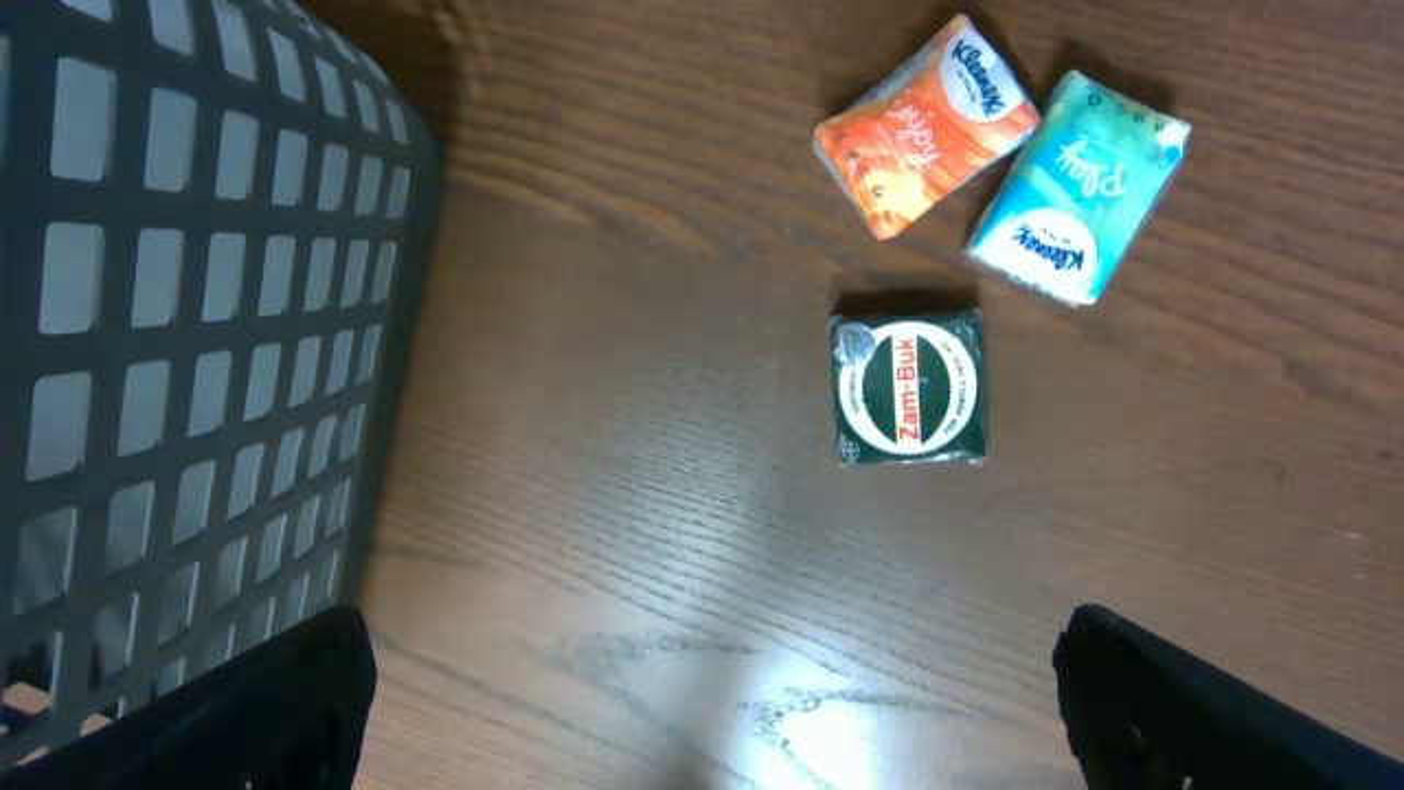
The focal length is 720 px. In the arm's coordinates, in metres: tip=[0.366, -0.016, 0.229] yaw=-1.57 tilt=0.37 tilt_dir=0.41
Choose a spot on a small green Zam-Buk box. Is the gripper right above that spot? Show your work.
Small green Zam-Buk box: at (909, 360)
Where the gripper would land: (783, 407)
Offset right in the picture ≈ 0.052 m
Offset up in the picture ≈ 0.025 m
Picture right, in the arm's axes = (cos(yaw), sin(yaw)) = (cos(-1.57), sin(-1.57)) = (0.001, -1.000)
Picture up, in the arm's axes = (-sin(yaw), cos(yaw)) = (1.000, 0.001)
Move = offset right · picture right + offset up · picture up = 0.052 · (0.001, -1.000) + 0.025 · (1.000, 0.001) = (0.025, -0.052) m
Target = tip + move = (0.366, -0.016) + (0.025, -0.052) = (0.391, -0.068) m
Length of the move = √(0.025² + (-0.052)²) = 0.058 m
Lined up (within 0.02 m)? 0.058 ≥ 0.02, so no
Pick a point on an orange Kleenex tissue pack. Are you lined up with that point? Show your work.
Orange Kleenex tissue pack: at (948, 113)
Where the gripper would land: (783, 407)
Offset right in the picture ≈ 0.061 m
Offset up in the picture ≈ 0.120 m
Picture right, in the arm's axes = (cos(yaw), sin(yaw)) = (cos(-1.57), sin(-1.57)) = (0.001, -1.000)
Picture up, in the arm's axes = (-sin(yaw), cos(yaw)) = (1.000, 0.001)
Move = offset right · picture right + offset up · picture up = 0.061 · (0.001, -1.000) + 0.120 · (1.000, 0.001) = (0.120, -0.061) m
Target = tip + move = (0.366, -0.016) + (0.120, -0.061) = (0.486, -0.077) m
Length of the move = √(0.120² + (-0.061)²) = 0.135 m
Lined up (within 0.02 m)? 0.135 ≥ 0.02, so no
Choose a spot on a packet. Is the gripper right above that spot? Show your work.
Packet: at (1104, 152)
Where the gripper would land: (783, 407)
Offset right in the picture ≈ 0.118 m
Offset up in the picture ≈ 0.105 m
Picture right, in the arm's axes = (cos(yaw), sin(yaw)) = (cos(-1.57), sin(-1.57)) = (0.001, -1.000)
Picture up, in the arm's axes = (-sin(yaw), cos(yaw)) = (1.000, 0.001)
Move = offset right · picture right + offset up · picture up = 0.118 · (0.001, -1.000) + 0.105 · (1.000, 0.001) = (0.105, -0.118) m
Target = tip + move = (0.366, -0.016) + (0.105, -0.118) = (0.471, -0.134) m
Length of the move = √(0.105² + (-0.118)²) = 0.158 m
Lined up (within 0.02 m)? 0.158 ≥ 0.02, so no
